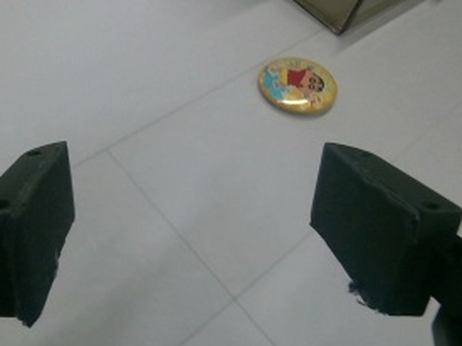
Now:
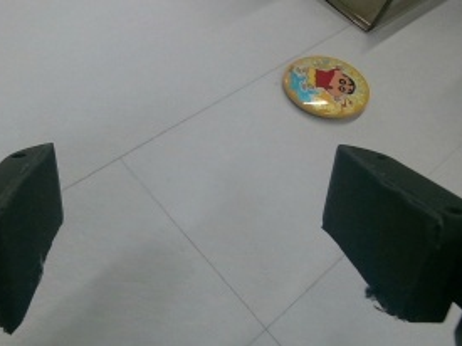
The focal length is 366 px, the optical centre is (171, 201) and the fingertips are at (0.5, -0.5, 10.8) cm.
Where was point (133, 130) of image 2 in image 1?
[119, 124]
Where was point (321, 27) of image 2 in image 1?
[296, 31]
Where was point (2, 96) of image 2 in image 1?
out of view
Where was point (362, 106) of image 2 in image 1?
[329, 102]
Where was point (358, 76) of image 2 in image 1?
[327, 75]
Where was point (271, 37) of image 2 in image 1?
[249, 40]
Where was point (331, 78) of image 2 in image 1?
[302, 77]
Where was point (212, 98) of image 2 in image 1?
[193, 95]
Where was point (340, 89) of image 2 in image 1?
[310, 87]
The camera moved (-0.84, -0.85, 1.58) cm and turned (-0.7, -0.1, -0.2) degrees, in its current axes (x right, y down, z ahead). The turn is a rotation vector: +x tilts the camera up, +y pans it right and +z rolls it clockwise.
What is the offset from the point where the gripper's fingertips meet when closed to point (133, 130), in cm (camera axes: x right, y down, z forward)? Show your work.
Match in image 1: (119, 124)
Lens distortion: small
With the camera's turn undone = (119, 124) rotated by (0.7, 0.1, 0.2) degrees = (120, 119)
Shift in x = 120 − 133 = -13 px
Pixels from centre = 120 − 171 = -51 px
Depth = (focal length × move right − pixels from centre × move ahead) / shift = (366 × (-0.84) − (-51) × 1.58) / (-13) = (-307.44 − (-80.58)) / (-13) = -226.86 / (-13) = 17.5 cm
Right of the camera = (x − centre x) × depth / focal length = (133 − 171) × 17.5 / 366 = -1.8 cm
Down from the camera = (y − centre y) × depth / focal length = (130 − 201) × 17.5 / 366 = -3.4 cm
Offset = (right, down, depth) − fingertips = (-1.8, -3.4, 17.5) − (0.5, -0.5, 10.8) = (-2.3, -2.9, 6.7) cm
Is that point where the fingertips would close? no
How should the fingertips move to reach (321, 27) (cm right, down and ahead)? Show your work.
Match in image 1: (296, 31)
Lens distortion: small
With the camera's turn undone = (296, 31) rotated by (0.7, 0.1, 0.2) degrees = (298, 26)
Shift in x = 298 − 321 = -23 px
Pixels from centre = 298 − 171 = 127 px
Depth = (focal length × move right − pixels from centre × move ahead) / shift = (366 × (-0.84) − 127 × 1.58) / (-23) = (-307.44 − 200.66) / (-23) = -508.1 / (-23) = 22.1 cm
Right of the camera ≈ 9.2 cm
Down from the camera ≈ -10.6 cm
Offset = (right, down, depth) − fingertips = (9.2, -10.6, 22.1) − (0.5, -0.5, 10.8) = (8.7, -10.1, 11.3) cm
Is that point where the fingertips would close? no
